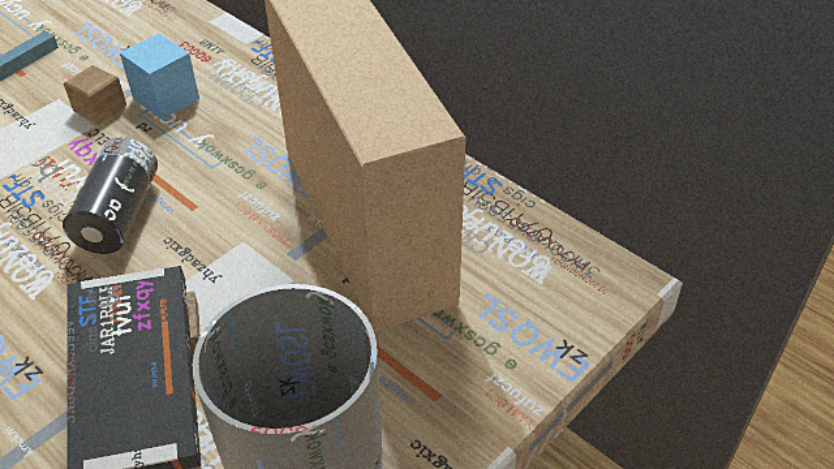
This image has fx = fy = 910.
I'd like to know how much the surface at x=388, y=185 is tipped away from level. 90°
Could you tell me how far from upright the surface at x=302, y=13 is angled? 90°
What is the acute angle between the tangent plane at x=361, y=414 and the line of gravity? 0°
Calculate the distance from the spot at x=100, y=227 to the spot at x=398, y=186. 18.3 cm
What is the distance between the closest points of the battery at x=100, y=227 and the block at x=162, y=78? 5.6 cm
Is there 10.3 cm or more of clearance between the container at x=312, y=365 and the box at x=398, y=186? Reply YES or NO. NO
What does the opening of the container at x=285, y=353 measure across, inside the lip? 6.3 cm
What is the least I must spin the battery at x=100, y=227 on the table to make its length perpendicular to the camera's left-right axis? 7°
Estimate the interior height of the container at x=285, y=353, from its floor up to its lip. 9.0 cm
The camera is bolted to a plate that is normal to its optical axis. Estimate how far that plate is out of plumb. 46°
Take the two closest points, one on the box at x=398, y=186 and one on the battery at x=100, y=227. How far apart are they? 7.6 cm
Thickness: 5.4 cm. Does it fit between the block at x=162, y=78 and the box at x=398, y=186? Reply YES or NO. YES
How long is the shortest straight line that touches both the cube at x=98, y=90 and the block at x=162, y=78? 0.7 cm
